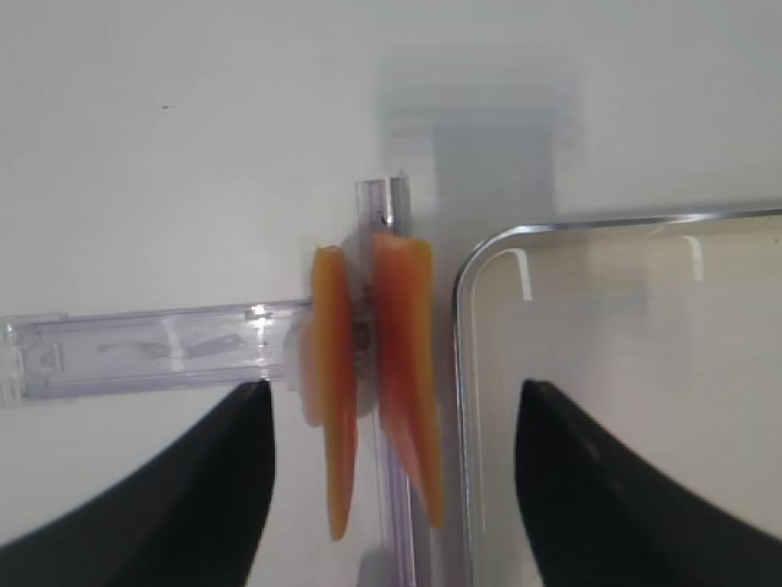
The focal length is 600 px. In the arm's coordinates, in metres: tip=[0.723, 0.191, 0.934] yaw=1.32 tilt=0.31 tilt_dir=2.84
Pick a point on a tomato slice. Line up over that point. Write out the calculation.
Tomato slice: at (332, 308)
Spot straight below the gripper: (390, 348)
Offset right in the image ≈ -0.018 m
Offset up in the image ≈ 0.012 m
Image right, in the arm's axes = (cos(yaw), sin(yaw)) = (cos(1.32), sin(1.32)) = (0.248, 0.969)
Image up, in the arm's axes = (-sin(yaw), cos(yaw)) = (-0.969, 0.248)
Move = offset right * image right + offset up * image up = -0.018 * (0.248, 0.969) + 0.012 * (-0.969, 0.248) = (-0.016, -0.014) m
Target = tip + move = (0.723, 0.191) + (-0.016, -0.014) = (0.707, 0.177) m
Length of the move = sqrt((-0.016)^2 + (-0.014)^2) = 0.021 m
Already lined up (within 0.02 m)? 0.021 >= 0.02, so no
